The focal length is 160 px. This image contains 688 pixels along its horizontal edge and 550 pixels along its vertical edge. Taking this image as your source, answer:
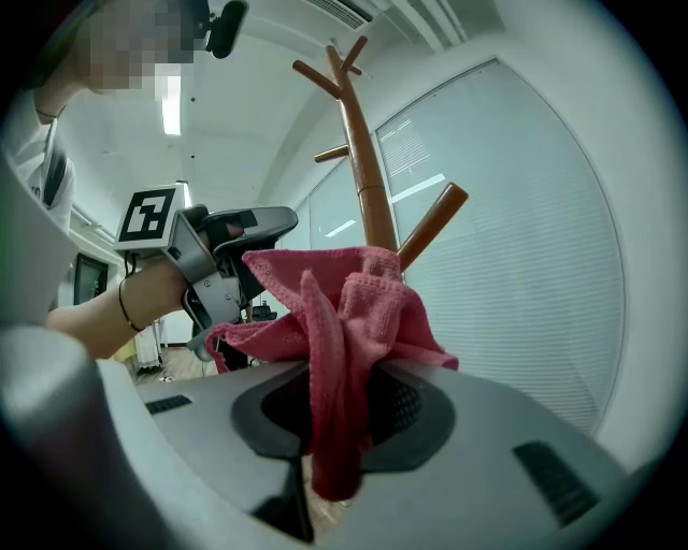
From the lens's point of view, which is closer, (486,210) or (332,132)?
(486,210)

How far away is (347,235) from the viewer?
48.27 inches

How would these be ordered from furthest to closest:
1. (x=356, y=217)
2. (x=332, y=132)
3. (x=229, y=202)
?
(x=229, y=202) → (x=332, y=132) → (x=356, y=217)

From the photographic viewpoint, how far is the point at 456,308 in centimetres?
65.7

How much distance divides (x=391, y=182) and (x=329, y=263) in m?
1.030

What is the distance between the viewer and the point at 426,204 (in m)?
0.757

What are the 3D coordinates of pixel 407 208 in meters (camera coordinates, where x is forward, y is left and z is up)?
(0.838, -0.350, 0.370)

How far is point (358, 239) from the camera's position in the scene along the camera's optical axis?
113.8 centimetres

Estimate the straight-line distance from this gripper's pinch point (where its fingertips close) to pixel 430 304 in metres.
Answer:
0.785

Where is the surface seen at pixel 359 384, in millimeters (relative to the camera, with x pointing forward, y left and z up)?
(86, -8, -65)

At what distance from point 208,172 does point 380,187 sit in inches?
132.68

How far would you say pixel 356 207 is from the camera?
115.0 cm

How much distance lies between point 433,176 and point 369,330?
0.939 metres

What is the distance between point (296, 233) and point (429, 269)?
5.586 feet

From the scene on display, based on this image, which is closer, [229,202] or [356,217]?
[356,217]

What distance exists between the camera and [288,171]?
2.213 meters

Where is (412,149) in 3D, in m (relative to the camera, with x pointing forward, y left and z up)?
(0.781, -0.396, 0.741)

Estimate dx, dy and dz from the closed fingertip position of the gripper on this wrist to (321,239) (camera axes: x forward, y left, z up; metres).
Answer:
(1.399, 0.214, 0.394)

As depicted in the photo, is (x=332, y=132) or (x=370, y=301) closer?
(x=370, y=301)

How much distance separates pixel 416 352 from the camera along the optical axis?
9.4 centimetres

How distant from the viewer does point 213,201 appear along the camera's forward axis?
266.5 cm

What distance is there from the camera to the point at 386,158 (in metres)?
0.924

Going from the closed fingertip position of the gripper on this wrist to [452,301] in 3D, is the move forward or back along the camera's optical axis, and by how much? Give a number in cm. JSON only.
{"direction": "forward", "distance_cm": 56.7}

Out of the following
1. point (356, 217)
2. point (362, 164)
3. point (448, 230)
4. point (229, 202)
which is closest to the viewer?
point (362, 164)

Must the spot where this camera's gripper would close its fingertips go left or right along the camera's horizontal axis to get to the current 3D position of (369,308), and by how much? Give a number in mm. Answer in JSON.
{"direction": "right", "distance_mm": 21}

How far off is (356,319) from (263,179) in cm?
322.7

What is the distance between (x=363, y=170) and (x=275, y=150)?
265.7 centimetres
